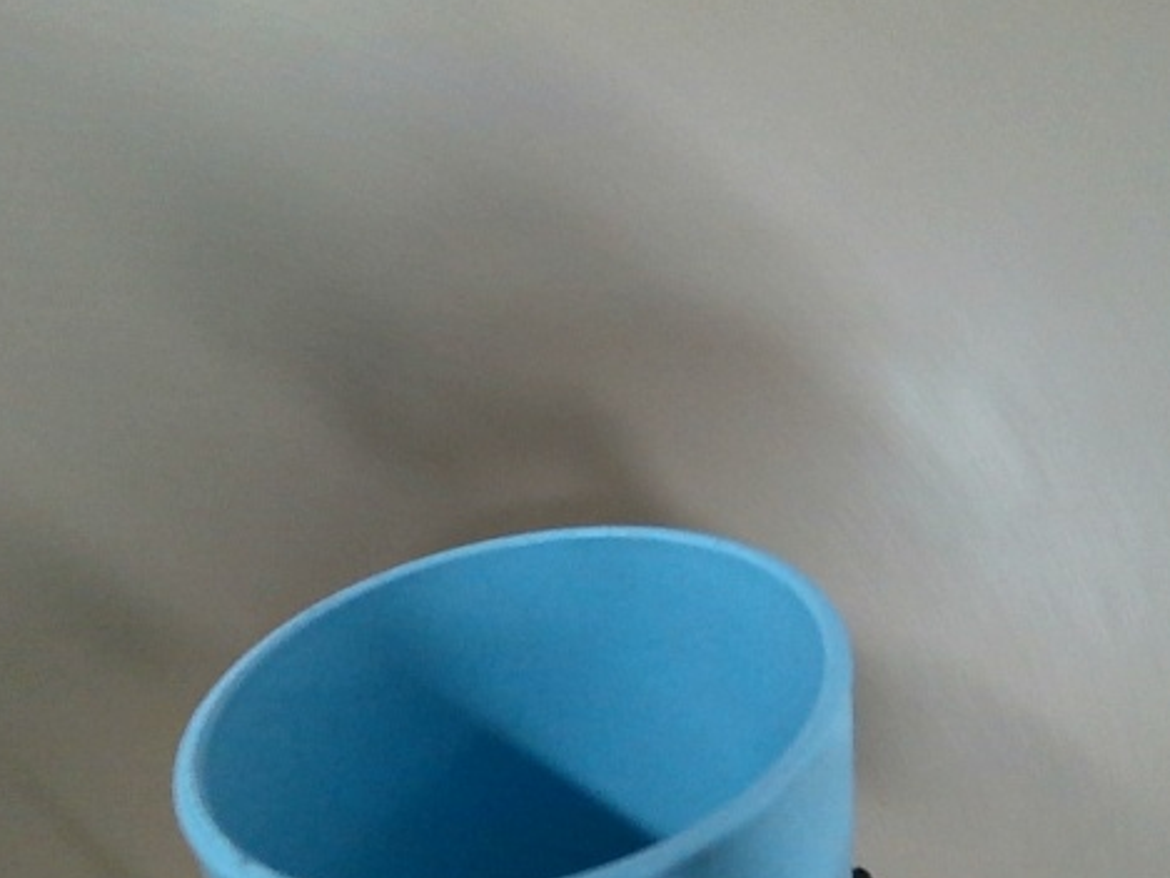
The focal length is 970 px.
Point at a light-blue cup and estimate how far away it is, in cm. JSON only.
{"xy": [517, 804], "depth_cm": 15.2}
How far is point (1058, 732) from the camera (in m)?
0.208
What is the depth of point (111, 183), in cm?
20.3
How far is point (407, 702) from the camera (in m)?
0.141
